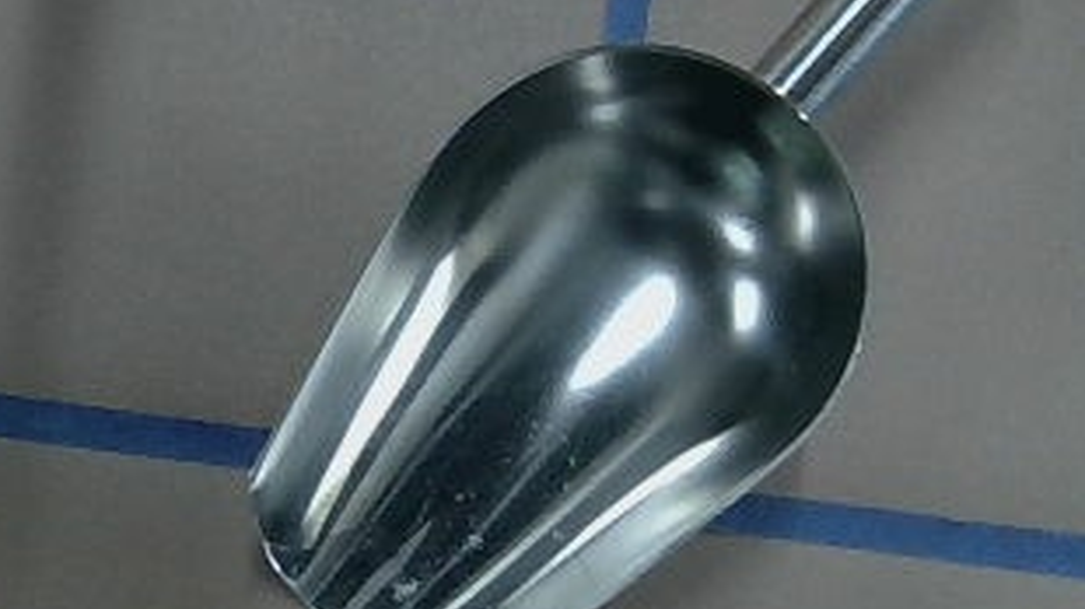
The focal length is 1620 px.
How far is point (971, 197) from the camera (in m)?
0.376
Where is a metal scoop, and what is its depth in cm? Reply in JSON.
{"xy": [603, 316], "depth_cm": 35.1}
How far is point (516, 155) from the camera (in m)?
0.346
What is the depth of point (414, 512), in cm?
35.9
